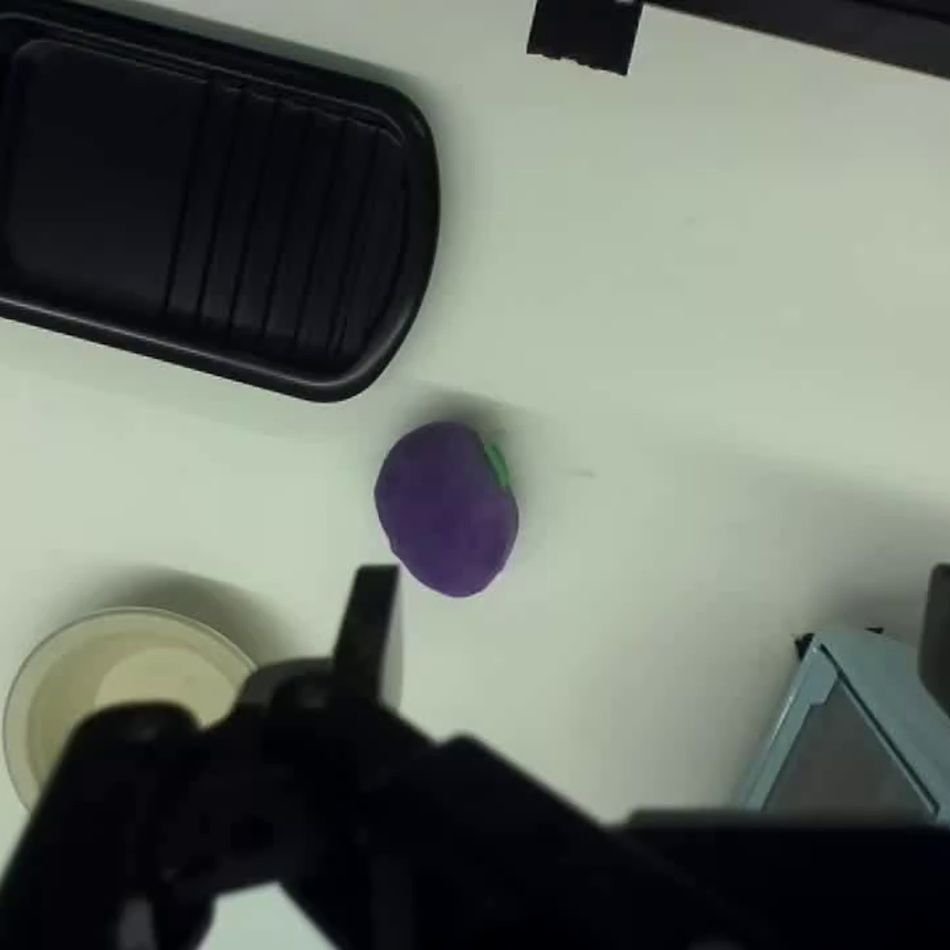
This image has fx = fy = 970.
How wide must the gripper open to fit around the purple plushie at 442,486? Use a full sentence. For the purple plushie at 442,486, the width is 63 mm.
